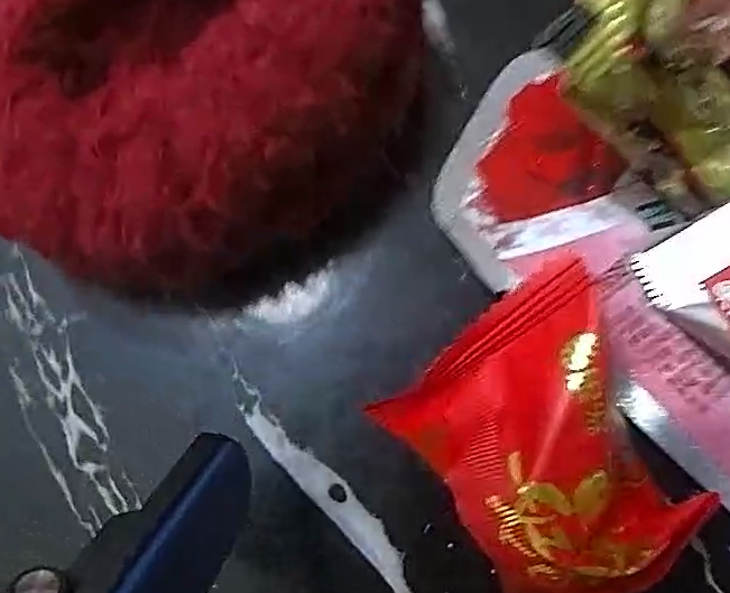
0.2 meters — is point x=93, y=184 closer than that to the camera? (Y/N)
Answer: Y.
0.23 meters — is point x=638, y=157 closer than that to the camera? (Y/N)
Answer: Y.
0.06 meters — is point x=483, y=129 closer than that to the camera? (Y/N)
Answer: N.
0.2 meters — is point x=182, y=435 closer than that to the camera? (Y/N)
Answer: Y.
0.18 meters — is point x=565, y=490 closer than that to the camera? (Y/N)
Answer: Y.
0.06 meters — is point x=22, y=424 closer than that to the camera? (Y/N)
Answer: N.
